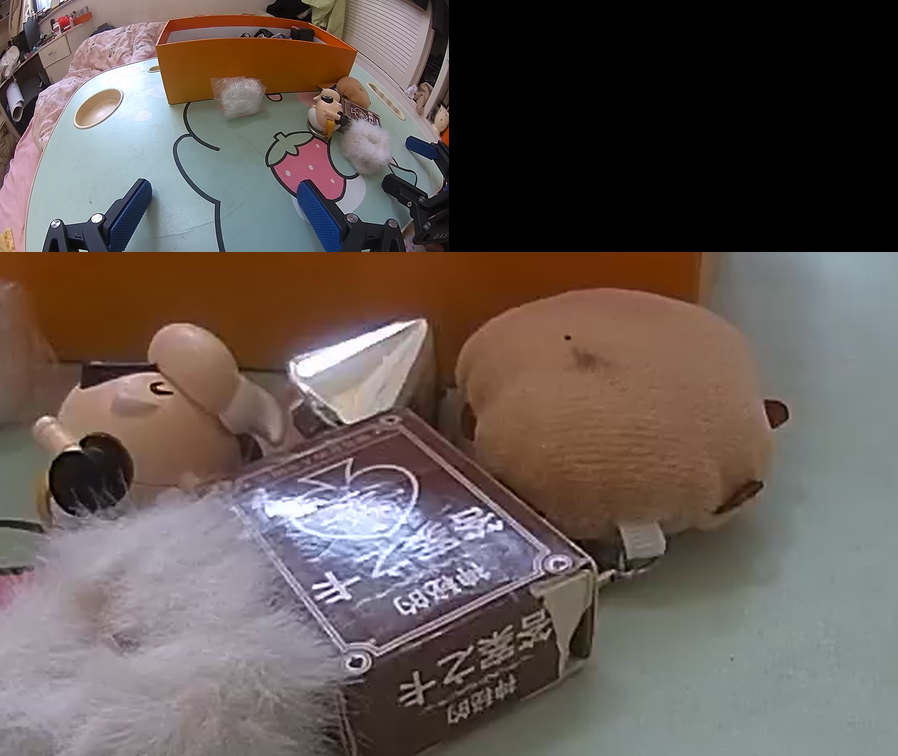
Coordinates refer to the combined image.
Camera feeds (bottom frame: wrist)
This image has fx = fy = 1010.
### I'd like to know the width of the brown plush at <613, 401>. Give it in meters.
0.049 m

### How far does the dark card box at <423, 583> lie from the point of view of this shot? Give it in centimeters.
13.2 cm

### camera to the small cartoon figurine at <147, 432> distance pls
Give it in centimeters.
14.9 cm

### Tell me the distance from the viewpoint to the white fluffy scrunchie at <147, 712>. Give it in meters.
0.108 m

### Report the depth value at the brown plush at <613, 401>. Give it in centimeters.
15.3 cm

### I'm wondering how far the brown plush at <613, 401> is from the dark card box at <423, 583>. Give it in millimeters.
44 mm

